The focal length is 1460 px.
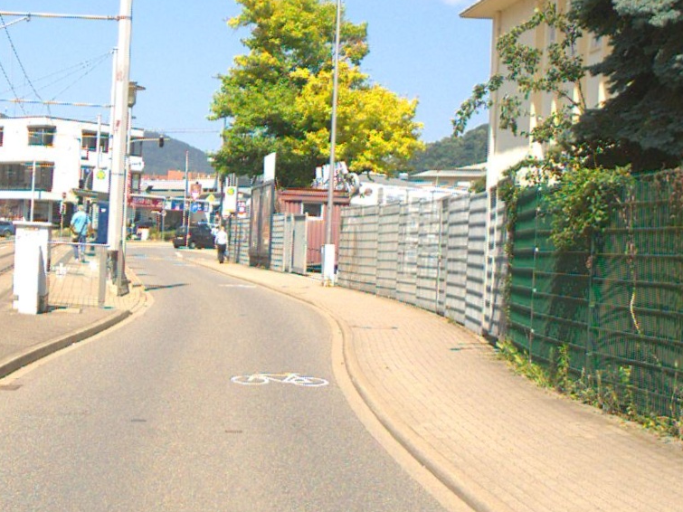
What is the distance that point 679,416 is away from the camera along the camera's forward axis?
1114 cm

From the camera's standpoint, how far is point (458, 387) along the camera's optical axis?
13.9 m

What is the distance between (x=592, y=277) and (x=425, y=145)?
6064cm

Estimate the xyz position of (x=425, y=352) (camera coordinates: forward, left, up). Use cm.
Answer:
(1804, -100, -112)

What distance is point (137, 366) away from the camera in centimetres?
1618

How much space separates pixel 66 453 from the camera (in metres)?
9.57

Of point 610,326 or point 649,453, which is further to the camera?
point 610,326

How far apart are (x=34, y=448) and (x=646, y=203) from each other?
5.29 metres

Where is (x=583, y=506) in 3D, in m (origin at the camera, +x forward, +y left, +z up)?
(8.15, -1.29, -1.29)

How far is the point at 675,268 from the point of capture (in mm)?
11415

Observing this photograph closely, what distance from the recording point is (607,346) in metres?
12.8

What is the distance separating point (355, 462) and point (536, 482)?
51.9 inches

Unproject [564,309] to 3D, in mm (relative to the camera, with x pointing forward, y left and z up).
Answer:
(14218, -2083, -484)

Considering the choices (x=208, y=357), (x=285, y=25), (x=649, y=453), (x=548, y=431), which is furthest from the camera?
(x=285, y=25)

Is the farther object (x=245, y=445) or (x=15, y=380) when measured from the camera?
(x=15, y=380)

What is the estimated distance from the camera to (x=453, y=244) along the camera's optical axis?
85.6 ft

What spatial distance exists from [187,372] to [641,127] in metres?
5.68

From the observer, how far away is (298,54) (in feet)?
244

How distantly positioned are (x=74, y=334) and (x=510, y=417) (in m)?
8.66

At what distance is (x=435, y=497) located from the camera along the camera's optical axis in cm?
850

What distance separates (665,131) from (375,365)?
3.94 metres

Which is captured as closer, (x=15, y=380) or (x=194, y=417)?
(x=194, y=417)

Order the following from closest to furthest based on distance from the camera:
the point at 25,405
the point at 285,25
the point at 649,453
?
the point at 649,453, the point at 25,405, the point at 285,25
